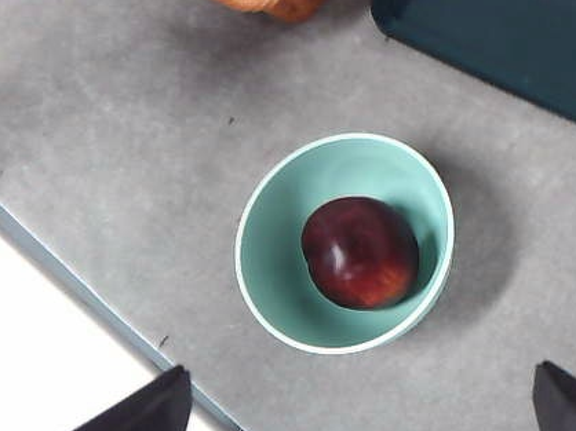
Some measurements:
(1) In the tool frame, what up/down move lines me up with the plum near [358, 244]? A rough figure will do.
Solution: 4 centimeters down
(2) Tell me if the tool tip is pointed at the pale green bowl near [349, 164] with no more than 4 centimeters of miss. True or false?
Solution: true
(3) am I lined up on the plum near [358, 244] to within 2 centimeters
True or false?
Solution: false
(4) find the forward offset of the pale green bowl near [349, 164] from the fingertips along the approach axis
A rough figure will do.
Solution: approx. 24 centimeters
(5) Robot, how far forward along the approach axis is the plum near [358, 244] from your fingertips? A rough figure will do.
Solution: approx. 18 centimeters
